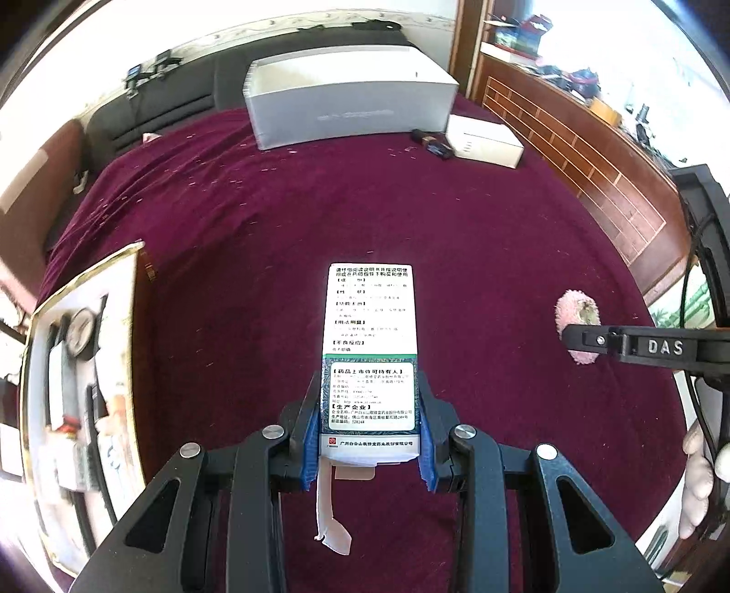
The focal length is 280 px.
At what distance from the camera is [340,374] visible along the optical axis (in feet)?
0.313

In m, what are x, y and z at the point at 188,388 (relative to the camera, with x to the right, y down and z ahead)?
(-0.139, 0.063, 0.181)

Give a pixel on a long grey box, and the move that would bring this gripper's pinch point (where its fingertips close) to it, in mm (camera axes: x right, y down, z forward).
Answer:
(347,105), offset (-25, -304, 170)

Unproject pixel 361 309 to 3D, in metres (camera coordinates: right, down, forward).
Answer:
(-0.002, 0.000, 0.105)

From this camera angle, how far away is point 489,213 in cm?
28.4

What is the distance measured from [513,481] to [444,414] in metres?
0.033

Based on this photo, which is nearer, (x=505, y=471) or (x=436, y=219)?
(x=505, y=471)

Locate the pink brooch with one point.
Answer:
[576,315]

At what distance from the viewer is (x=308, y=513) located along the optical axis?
0.145 meters

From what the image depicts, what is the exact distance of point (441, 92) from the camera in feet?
0.976

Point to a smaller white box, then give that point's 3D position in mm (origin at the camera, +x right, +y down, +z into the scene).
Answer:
(485,139), at (164, -233, 311)

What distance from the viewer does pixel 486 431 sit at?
0.571ft

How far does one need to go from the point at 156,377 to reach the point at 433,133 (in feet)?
1.545

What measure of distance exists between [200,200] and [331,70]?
1.079 feet

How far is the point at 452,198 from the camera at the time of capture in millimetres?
293

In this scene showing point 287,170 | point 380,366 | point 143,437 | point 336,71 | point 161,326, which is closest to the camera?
point 380,366

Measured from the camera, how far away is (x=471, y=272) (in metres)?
0.241

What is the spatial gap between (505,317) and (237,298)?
0.751 feet

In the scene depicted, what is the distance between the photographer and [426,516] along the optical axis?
14.5 cm

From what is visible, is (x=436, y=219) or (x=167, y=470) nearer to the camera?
(x=167, y=470)
